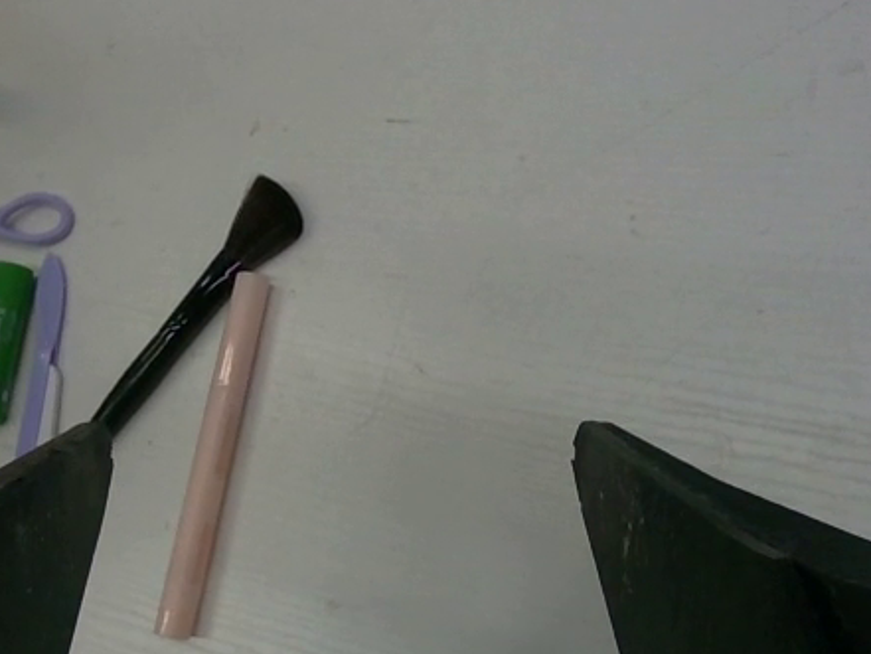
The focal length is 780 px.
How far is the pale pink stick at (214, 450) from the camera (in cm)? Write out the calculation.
Real size ≈ 12.7 cm
Opposite edges: (172, 636), (254, 274)
Size in the image = √((254 − 172)² + (636 − 274)²) = 371 px
Depth = focal length × real size ÷ size in the image = 780 × 12.7 ÷ 371 = 26.7 cm
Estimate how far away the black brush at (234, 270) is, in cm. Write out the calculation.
Real size ≈ 9.9 cm
Opposite edges: (141, 406), (287, 193)
Size in the image = √((287 − 141)² + (406 − 193)²) = 258 px
Depth = focal length × real size ÷ size in the image = 780 × 9.9 ÷ 258 = 29.9 cm
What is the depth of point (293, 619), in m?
0.25
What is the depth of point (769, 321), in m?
0.23
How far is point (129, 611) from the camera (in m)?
0.27
